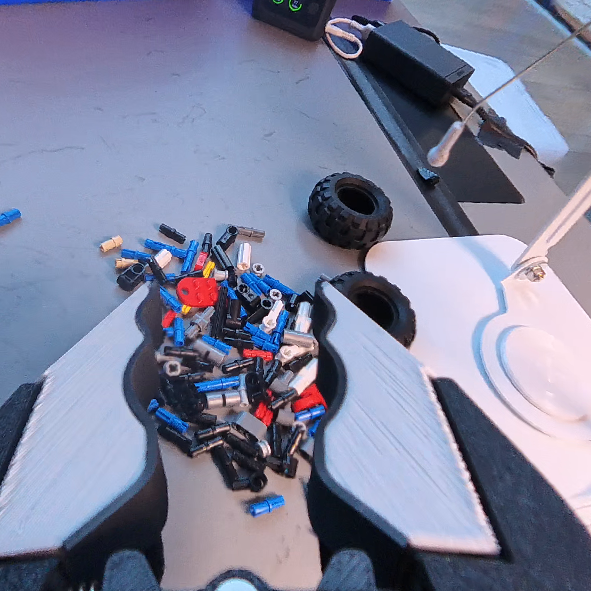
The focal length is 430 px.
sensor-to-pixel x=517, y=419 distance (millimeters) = 257
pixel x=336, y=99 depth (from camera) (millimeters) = 416
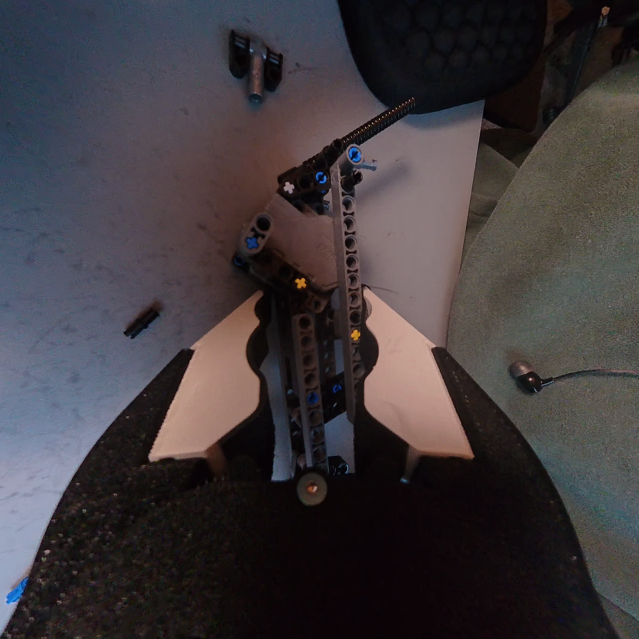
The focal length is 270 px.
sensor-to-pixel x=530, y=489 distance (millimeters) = 56
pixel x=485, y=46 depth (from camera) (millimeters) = 174
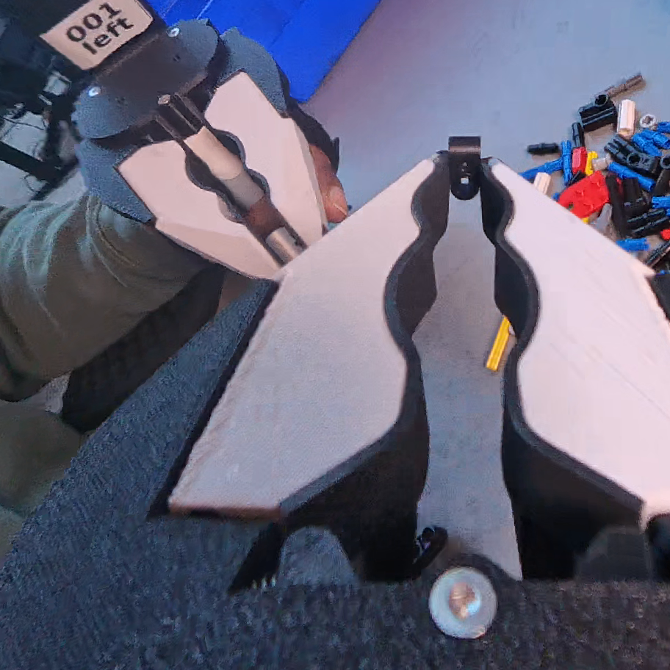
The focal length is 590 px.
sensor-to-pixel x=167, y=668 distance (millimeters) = 58
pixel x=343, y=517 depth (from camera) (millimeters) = 74
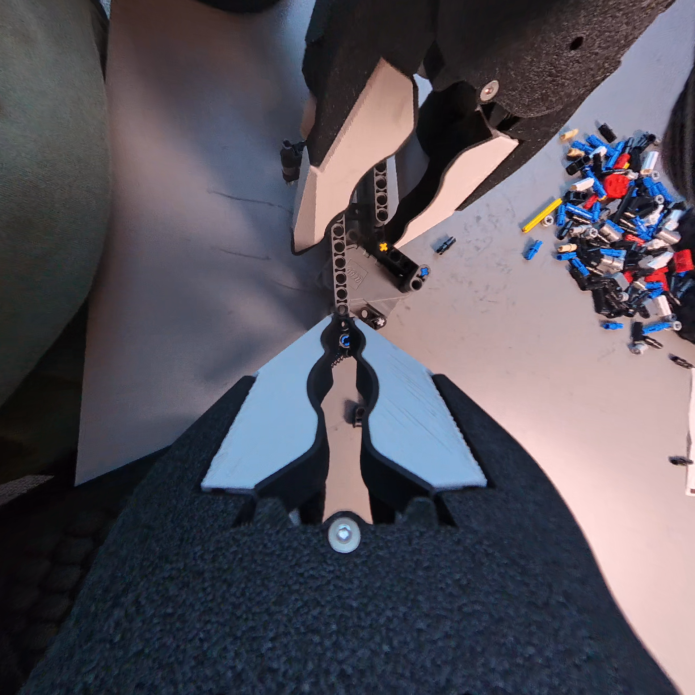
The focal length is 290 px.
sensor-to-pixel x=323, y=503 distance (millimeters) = 199
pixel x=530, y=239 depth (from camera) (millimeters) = 227
